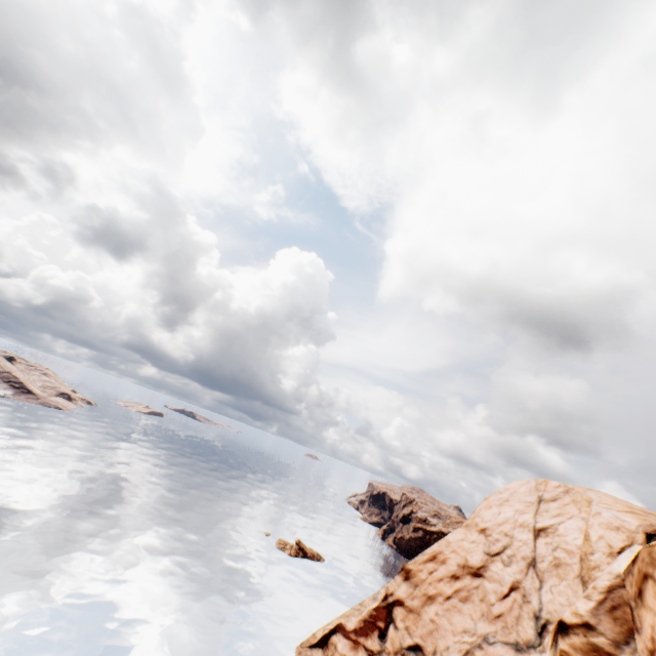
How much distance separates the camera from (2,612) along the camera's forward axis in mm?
28688

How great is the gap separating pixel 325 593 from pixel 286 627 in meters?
14.6

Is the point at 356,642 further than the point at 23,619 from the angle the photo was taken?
Yes

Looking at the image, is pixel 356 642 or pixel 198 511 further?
pixel 198 511

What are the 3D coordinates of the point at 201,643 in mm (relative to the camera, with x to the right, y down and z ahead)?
(-12953, 32251, 33562)

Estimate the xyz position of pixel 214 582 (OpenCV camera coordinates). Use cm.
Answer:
(-1559, 3507, 4516)

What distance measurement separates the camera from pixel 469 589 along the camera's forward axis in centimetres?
3675

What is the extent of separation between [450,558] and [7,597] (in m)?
46.5

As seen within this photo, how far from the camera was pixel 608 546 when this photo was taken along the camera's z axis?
88.2 ft

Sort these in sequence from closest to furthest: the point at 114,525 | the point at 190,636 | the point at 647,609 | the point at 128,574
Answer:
the point at 647,609
the point at 190,636
the point at 128,574
the point at 114,525

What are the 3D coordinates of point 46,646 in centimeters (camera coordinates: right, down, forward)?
(-2324, 2629, 2709)

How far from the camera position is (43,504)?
48.9m

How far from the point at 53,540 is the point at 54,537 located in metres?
0.86

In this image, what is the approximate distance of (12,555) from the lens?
119ft

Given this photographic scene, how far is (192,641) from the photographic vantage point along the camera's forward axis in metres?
33.4

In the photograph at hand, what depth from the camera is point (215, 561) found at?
168 feet

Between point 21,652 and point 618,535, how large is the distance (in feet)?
160

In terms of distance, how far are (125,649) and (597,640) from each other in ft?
122

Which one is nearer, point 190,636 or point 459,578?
point 190,636

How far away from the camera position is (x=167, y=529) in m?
55.8

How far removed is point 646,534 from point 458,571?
21.2 m

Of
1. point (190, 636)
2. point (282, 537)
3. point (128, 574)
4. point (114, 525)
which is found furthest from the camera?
point (282, 537)

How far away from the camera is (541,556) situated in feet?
111
